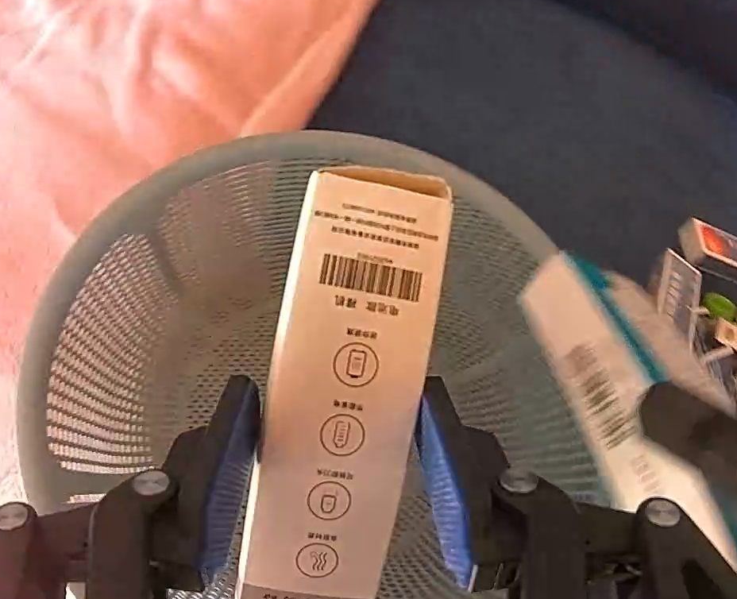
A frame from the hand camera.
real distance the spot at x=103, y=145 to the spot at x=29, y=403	205 millimeters
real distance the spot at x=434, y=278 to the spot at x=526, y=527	65 millimeters
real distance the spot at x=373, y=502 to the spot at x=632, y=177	412 millimeters
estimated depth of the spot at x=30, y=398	147 millimeters
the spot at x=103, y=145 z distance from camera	283 millimeters
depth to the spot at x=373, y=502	110 millimeters
